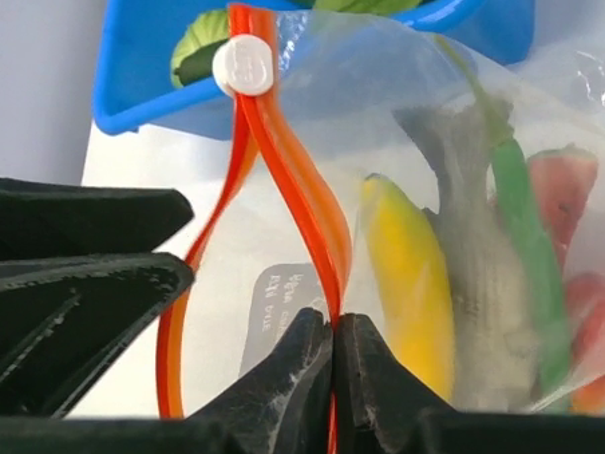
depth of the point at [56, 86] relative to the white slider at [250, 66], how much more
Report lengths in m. approx. 0.66 m
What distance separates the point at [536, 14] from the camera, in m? approx. 0.39 m
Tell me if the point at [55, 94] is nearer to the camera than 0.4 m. no
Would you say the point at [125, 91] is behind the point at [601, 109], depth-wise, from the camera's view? yes
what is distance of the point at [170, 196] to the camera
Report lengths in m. approx. 0.25 m
